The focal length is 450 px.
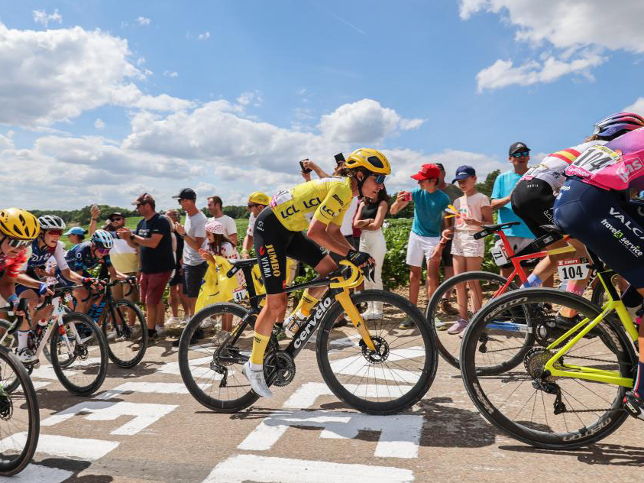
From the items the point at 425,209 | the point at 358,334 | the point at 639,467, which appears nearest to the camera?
the point at 639,467

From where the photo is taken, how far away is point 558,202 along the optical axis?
3.03m

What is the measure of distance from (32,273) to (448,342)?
236 inches

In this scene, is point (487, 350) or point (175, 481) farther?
point (487, 350)

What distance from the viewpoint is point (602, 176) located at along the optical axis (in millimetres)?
2811

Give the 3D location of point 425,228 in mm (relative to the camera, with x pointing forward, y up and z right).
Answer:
(6714, 184, 1493)

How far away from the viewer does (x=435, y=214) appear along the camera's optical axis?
6.63 metres

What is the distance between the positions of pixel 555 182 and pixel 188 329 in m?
3.59

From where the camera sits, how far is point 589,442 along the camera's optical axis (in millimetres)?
2938

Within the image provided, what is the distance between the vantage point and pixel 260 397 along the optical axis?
4241 mm

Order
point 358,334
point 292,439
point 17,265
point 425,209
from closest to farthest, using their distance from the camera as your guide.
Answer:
point 292,439
point 358,334
point 17,265
point 425,209

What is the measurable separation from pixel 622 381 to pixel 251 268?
2.97 m

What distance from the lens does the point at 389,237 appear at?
37.0 ft

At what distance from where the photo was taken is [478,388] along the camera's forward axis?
123 inches

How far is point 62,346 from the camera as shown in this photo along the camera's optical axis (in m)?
5.29

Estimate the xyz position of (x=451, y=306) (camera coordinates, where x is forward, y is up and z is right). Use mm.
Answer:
(7749, -1095, 2152)

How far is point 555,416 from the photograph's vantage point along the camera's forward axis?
3300 millimetres

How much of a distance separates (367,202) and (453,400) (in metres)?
3.64

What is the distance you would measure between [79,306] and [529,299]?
637 centimetres

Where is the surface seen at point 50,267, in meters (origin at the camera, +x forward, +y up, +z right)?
(6.73, -0.39, -4.17)

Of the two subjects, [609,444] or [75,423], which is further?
[75,423]

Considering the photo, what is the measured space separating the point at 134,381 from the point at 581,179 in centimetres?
496

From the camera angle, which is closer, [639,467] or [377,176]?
[639,467]
